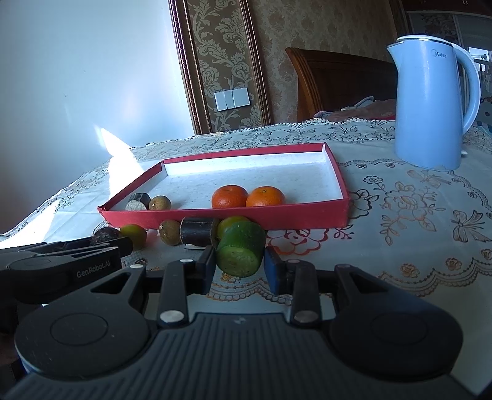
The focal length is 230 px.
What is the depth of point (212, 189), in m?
0.349
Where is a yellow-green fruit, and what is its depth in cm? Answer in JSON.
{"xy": [132, 231], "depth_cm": 24.0}
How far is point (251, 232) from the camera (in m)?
0.141
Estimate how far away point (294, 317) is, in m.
0.057
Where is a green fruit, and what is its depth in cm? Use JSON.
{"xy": [241, 246], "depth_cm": 13.1}
